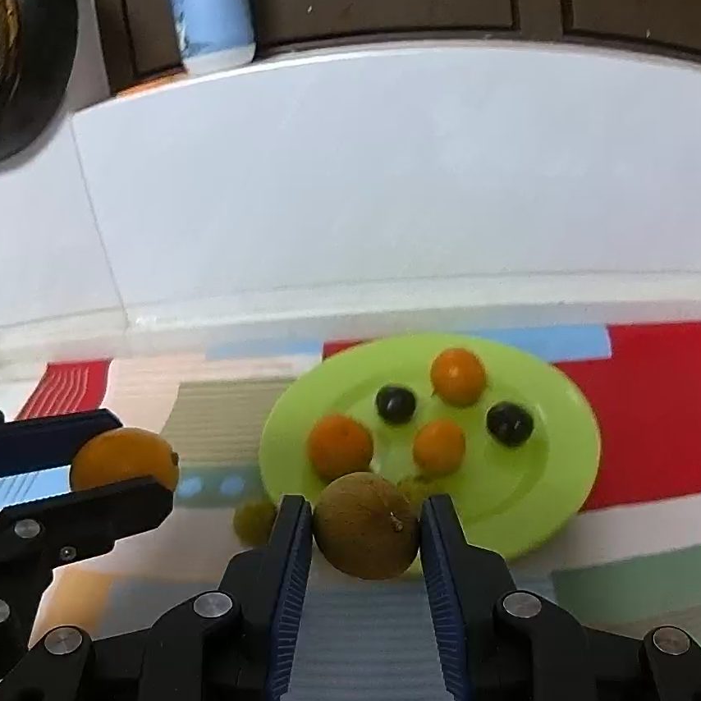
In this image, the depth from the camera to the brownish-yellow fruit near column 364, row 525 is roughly 11.0 cm.
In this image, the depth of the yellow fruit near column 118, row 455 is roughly 14.0 cm.
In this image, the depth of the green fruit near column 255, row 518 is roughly 27.1 cm.
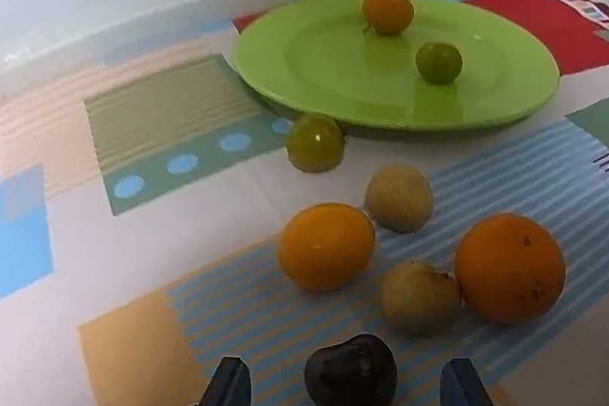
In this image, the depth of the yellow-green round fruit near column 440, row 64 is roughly 26.6 cm.
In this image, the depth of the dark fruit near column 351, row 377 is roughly 13.2 cm.
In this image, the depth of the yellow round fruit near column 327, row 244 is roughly 16.1 cm.
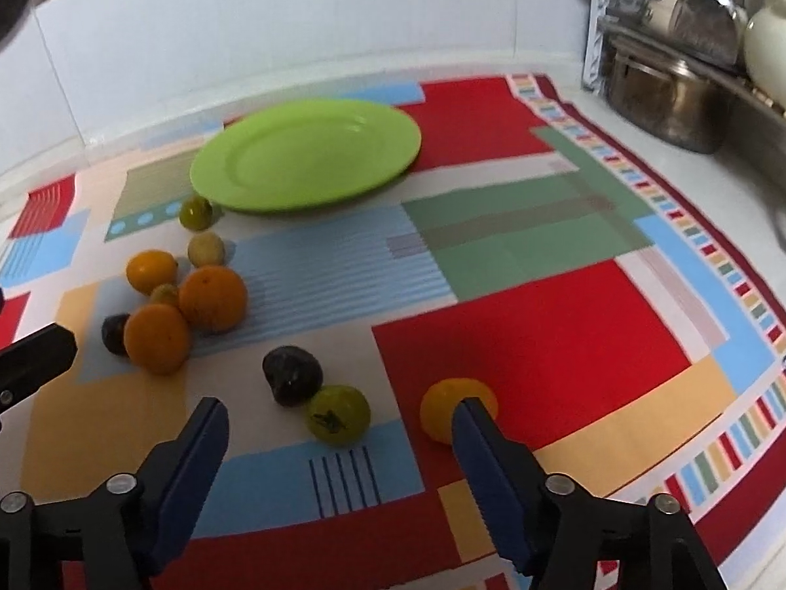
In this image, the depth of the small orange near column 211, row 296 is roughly 22.0 cm.
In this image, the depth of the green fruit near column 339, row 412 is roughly 17.2 cm.
